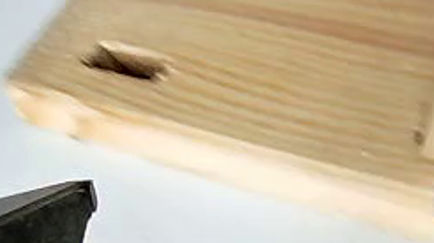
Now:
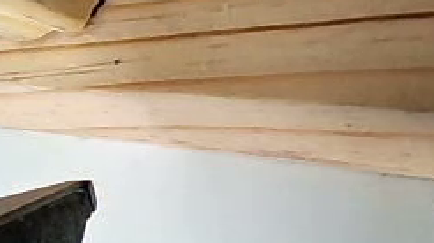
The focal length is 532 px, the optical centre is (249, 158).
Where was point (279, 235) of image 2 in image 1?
[326, 227]
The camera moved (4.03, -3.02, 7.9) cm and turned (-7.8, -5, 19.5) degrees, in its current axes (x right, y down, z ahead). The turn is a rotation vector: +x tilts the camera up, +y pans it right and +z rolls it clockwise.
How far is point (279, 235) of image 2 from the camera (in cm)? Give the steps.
Match in image 1: (326, 227)
Lens distortion: small
With the camera's turn undone = (326, 227) rotated by (7.8, 5, -19.5) degrees = (380, 118)
Shift in y = 118 - 235 = -117 px
Pixels from centre = 118 - 158 = -40 px
Depth = (focal length · move down - pixels from centre · move ahead) / shift = (532 · (-3.02) - (-40) · 7.9) / (-117) = (-1606.64 - (-316)) / (-117) = -1290.64 / (-117) = 11.0 cm
